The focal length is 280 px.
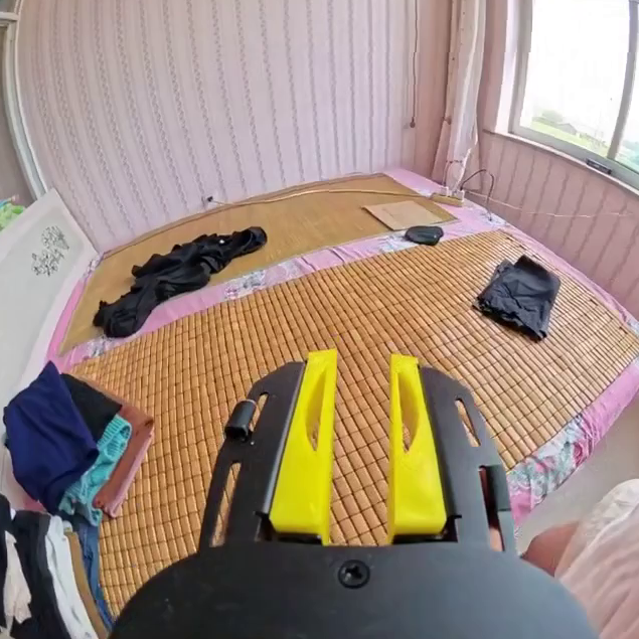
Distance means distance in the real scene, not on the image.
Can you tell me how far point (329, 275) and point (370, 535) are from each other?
3.048 ft

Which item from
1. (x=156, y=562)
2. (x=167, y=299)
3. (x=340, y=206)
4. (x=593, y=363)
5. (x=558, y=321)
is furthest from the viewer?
(x=340, y=206)

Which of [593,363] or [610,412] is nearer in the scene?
[610,412]

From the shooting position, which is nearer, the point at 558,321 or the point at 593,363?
the point at 593,363

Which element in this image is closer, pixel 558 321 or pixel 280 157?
pixel 558 321

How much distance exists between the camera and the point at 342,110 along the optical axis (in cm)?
179.7

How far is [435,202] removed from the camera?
162.1 cm

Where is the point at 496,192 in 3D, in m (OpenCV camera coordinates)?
(1.416, -1.103, 1.938)

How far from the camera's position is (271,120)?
1.720 meters

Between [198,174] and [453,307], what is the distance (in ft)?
6.118

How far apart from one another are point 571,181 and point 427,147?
4.156 ft

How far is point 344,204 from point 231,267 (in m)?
0.803

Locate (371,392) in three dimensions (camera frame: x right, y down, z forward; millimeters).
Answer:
(141, 199, 743)

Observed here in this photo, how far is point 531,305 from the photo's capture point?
2.793ft

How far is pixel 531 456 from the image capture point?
1.723 ft

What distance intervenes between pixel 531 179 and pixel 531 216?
0.292 m

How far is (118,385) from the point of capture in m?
0.883

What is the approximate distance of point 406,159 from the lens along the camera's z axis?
2202mm

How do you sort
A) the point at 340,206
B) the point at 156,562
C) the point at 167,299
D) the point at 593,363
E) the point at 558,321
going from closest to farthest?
the point at 156,562
the point at 593,363
the point at 558,321
the point at 167,299
the point at 340,206

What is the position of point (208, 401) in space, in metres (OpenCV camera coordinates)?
(-0.333, 0.231, 0.791)

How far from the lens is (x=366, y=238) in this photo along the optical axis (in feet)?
4.412

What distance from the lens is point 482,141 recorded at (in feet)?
6.063

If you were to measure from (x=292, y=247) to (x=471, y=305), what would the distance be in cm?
85.8
